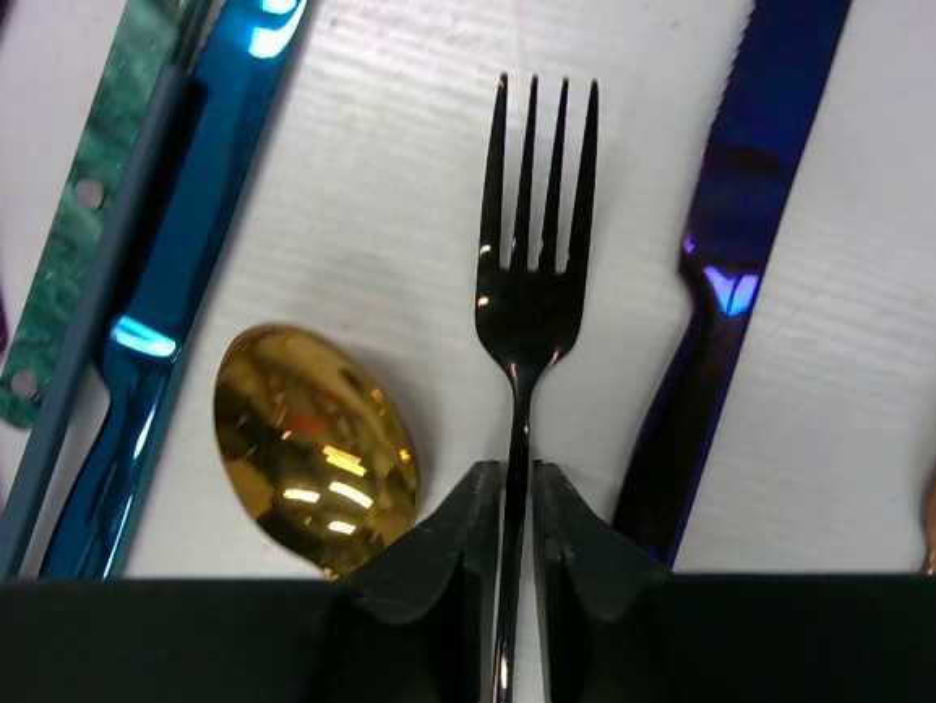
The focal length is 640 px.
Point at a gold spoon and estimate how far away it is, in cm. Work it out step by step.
Location: (317, 447)
Edges: (239, 498), (380, 388)
Span in the image = sqrt((380 - 239)^2 + (498 - 388)^2) = 179 px
Physical span ≈ 3.6 cm
Depth = focal length * physical span / span in the image = 640 * 3.6 / 179 = 12.9 cm
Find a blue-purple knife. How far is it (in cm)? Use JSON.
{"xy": [738, 276], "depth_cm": 13.5}
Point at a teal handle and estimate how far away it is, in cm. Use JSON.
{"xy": [90, 213], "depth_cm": 13.3}
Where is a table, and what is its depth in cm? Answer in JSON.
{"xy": [909, 195], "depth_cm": 13.3}
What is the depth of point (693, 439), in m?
0.143
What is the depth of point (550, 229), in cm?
13.3
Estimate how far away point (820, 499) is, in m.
0.148
